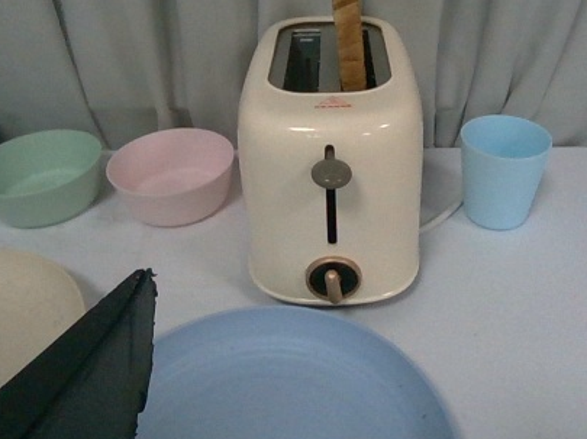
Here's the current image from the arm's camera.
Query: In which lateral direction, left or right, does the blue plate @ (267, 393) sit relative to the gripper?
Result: Left.
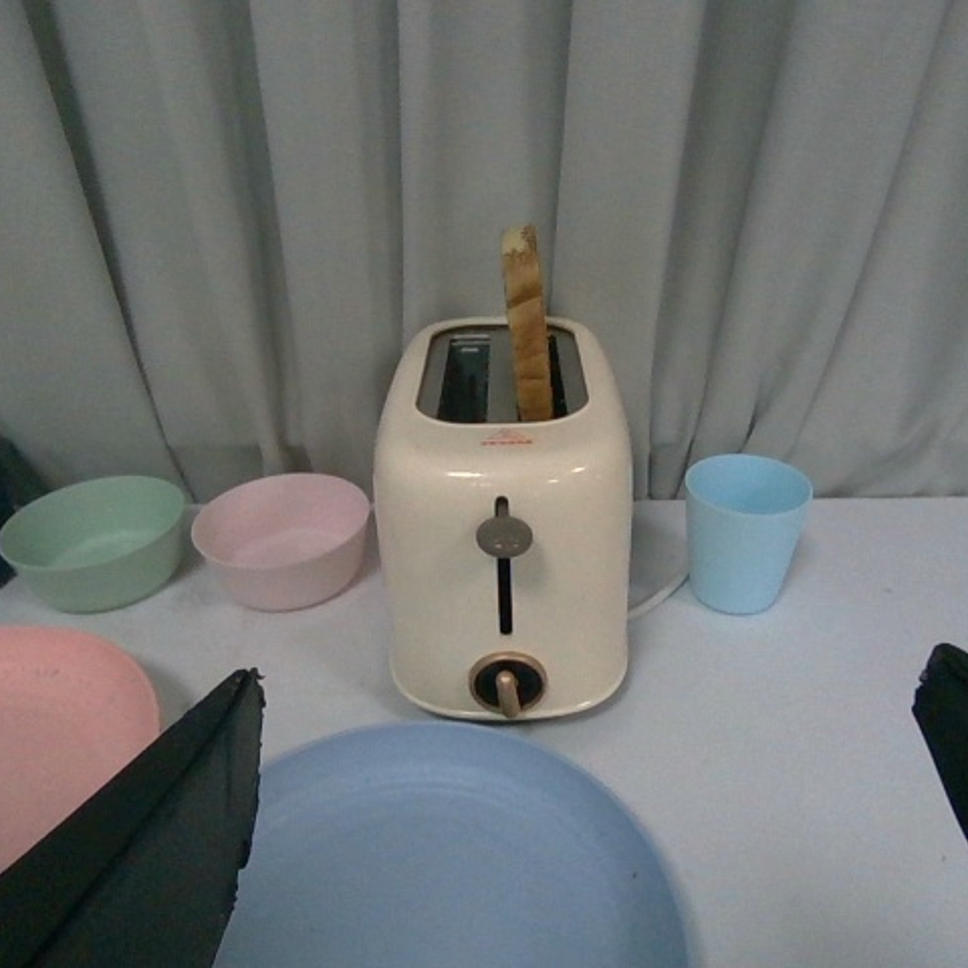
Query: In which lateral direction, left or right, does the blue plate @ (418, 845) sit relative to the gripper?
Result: Left.
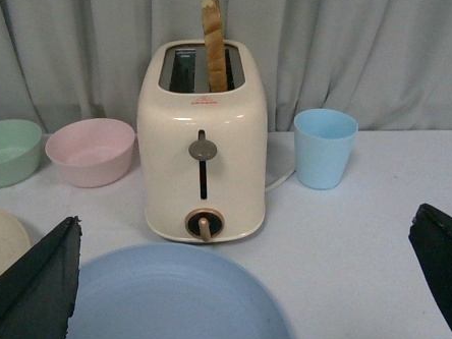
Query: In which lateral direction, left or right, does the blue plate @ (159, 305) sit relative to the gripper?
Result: Left.
